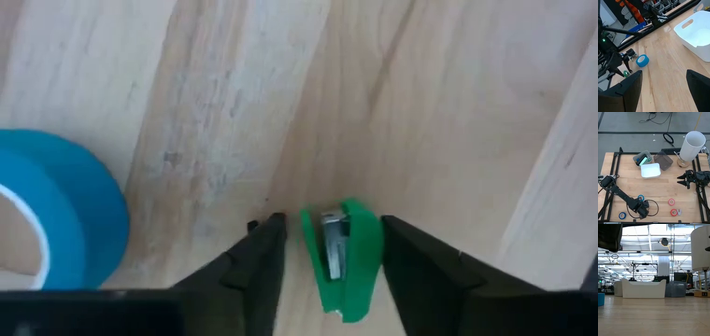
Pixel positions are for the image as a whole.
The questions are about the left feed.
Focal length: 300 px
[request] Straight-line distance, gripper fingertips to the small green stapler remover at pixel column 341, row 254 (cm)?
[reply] 2.2 centimetres
